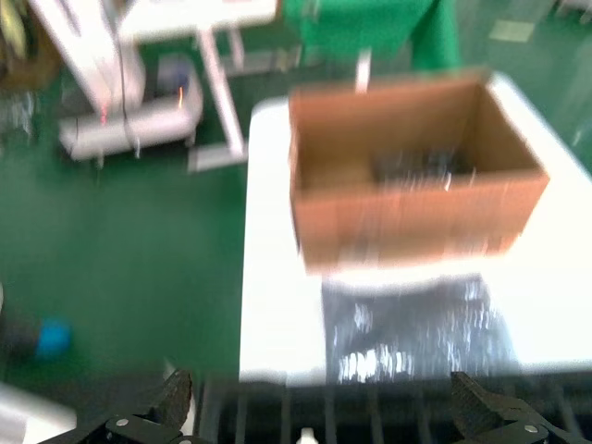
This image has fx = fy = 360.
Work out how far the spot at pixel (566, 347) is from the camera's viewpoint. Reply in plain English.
Seen from the camera, the spot at pixel (566, 347) lies at a depth of 451 mm.

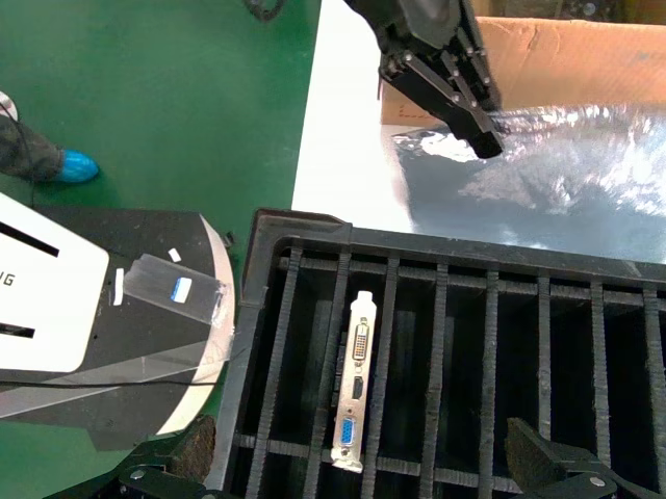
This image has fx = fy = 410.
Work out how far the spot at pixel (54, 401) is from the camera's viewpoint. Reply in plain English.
Seen from the camera, the spot at pixel (54, 401) lies at a depth of 857 mm.

